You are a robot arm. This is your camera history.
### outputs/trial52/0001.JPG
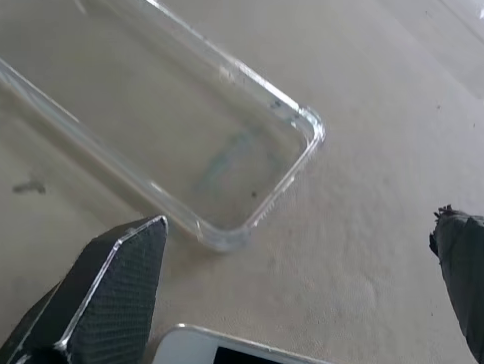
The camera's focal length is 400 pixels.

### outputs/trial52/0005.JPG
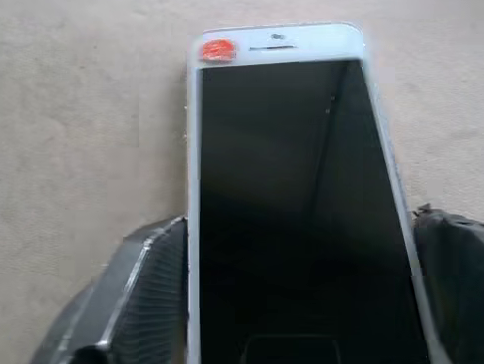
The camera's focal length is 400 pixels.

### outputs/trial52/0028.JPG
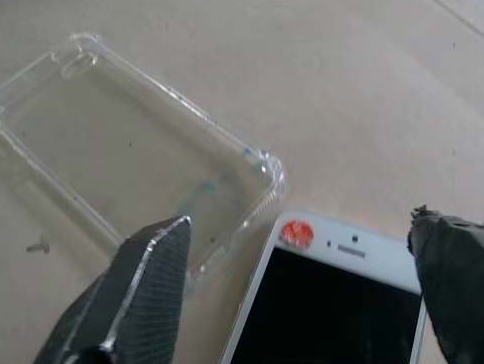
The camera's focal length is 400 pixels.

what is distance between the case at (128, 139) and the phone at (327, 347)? approx. 4.4 inches
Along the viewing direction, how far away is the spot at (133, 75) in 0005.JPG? approx. 5.5 inches
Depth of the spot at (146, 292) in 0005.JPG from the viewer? approx. 2.8 inches
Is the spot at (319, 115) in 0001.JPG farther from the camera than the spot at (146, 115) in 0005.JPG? yes
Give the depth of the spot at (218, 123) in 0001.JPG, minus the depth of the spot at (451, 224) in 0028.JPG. 2.4 inches
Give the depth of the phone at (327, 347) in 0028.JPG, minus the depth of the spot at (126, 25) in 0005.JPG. -1.2 inches
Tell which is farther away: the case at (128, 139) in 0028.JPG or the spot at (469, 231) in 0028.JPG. the case at (128, 139) in 0028.JPG
